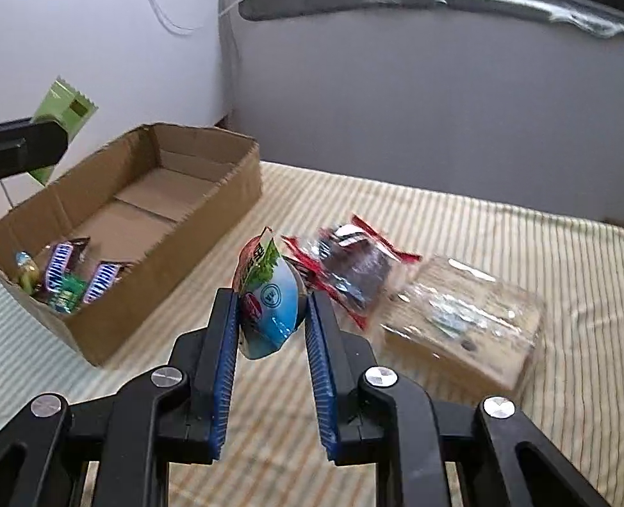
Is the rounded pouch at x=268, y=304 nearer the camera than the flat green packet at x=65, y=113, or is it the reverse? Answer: The rounded pouch
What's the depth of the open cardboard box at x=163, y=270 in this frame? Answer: 279 mm
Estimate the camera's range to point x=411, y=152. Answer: 825 mm
